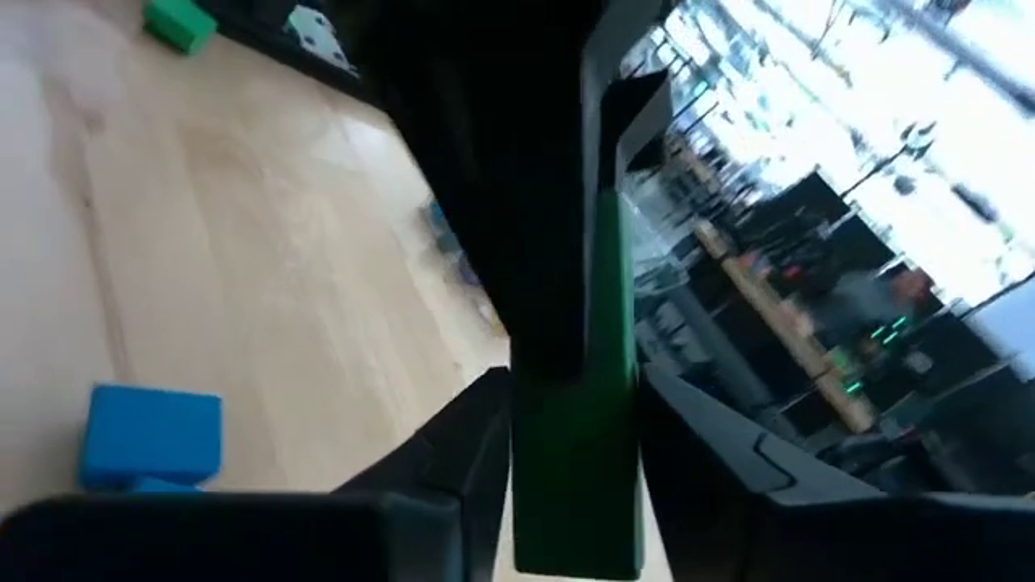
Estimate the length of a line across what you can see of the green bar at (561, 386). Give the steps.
Real size ≈ 2.2 cm
Opposite edges: (516, 387), (634, 386)
Size in pixels = sqrt((634 - 516)^2 + (387 - 386)^2) = 118 px
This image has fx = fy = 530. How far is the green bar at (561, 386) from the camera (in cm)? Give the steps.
Depth = focal length * real size / size in pixels = 530 * 2.2 / 118 = 9.9 cm
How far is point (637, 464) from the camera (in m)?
0.096
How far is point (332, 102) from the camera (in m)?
0.457
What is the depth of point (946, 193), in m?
2.673
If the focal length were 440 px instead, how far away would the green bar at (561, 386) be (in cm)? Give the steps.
Depth = focal length * real size / size in pixels = 440 * 2.2 / 118 = 8.2 cm
